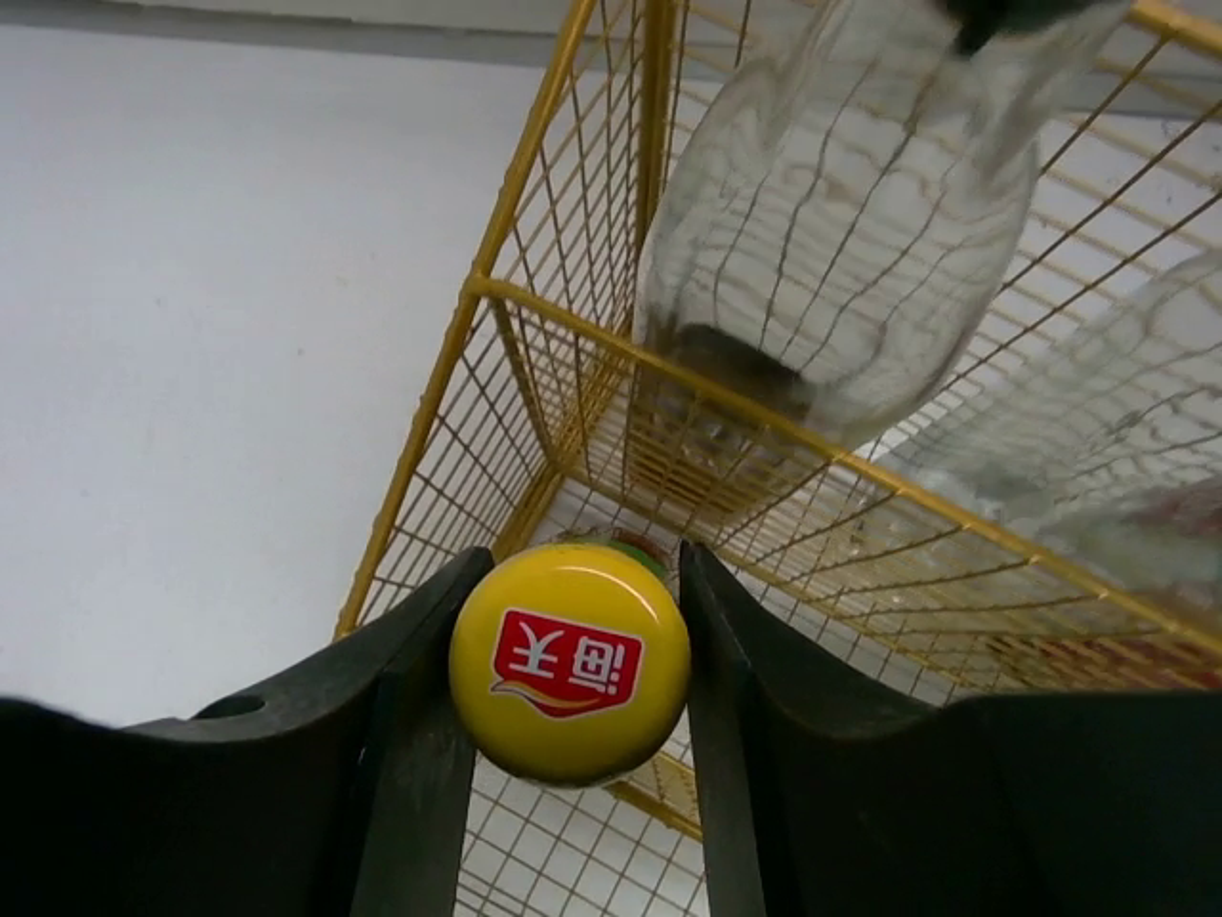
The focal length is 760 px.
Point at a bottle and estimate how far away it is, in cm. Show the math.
Pixel: (842, 211)
Edge pixels: (715, 100), (1016, 239)
Span in pixels = √((1016 - 715)² + (239 - 100)²) = 332 px
True span ≈ 4.8 cm
Distance from the camera = focal length · true span / span in pixels = 760 · 4.8 / 332 = 11.0 cm
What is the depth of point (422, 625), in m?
0.102
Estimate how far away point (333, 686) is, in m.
0.082
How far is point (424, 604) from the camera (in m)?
0.111
